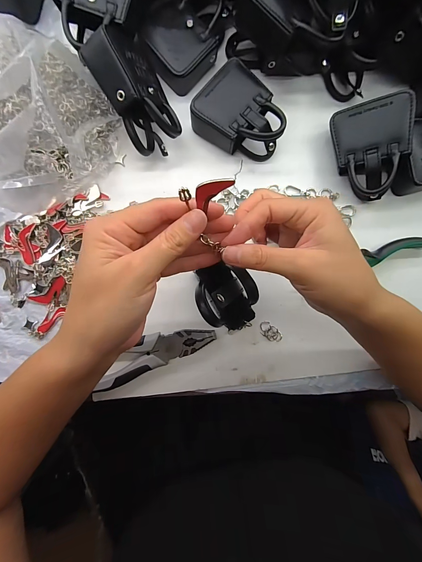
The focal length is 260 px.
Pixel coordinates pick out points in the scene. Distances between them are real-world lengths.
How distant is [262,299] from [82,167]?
25.3 cm

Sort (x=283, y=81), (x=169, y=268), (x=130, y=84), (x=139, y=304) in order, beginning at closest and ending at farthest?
(x=139, y=304), (x=169, y=268), (x=130, y=84), (x=283, y=81)

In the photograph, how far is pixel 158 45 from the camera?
11.02 inches

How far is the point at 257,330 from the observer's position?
1.012ft

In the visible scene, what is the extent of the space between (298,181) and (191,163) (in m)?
0.13

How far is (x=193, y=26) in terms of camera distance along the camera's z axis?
28.4 centimetres

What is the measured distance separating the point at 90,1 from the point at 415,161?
0.36m

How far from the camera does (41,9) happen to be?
304 millimetres

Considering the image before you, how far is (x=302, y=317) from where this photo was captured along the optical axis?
30.9 cm

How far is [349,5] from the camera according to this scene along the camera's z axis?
242 mm

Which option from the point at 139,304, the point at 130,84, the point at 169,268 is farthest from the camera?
the point at 130,84

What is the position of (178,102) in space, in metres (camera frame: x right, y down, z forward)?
(-0.038, -0.212, 0.310)

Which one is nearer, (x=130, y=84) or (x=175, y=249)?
(x=175, y=249)

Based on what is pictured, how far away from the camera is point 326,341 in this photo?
306 mm

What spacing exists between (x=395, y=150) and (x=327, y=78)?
130mm

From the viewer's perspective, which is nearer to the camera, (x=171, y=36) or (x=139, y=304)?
(x=139, y=304)

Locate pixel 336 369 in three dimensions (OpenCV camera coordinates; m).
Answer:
(0.148, 0.104, 0.309)

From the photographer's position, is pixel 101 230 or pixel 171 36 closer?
pixel 101 230

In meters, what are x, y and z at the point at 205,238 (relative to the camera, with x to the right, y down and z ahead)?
(-0.004, -0.031, 0.194)

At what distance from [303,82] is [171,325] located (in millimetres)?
331

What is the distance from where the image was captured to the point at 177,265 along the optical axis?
20.8 centimetres

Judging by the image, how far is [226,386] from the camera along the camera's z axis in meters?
0.30

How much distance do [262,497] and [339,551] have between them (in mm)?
173
